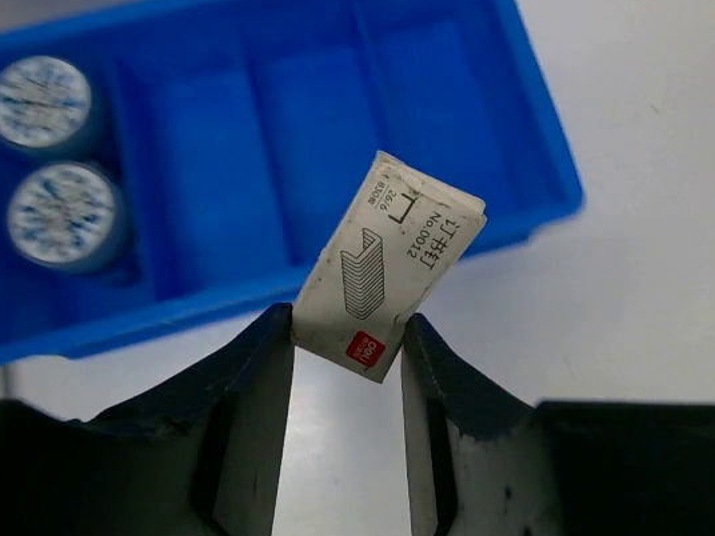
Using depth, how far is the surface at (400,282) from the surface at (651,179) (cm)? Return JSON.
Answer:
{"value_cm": 32.8}
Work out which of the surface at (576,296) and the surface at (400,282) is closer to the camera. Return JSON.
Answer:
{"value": "surface at (400,282)"}
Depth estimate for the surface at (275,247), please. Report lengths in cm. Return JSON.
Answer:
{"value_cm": 36.7}
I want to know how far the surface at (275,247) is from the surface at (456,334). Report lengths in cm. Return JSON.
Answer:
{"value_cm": 13.9}
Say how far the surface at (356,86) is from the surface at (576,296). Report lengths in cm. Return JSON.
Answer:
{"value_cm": 22.1}
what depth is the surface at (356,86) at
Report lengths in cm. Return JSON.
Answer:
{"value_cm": 38.8}
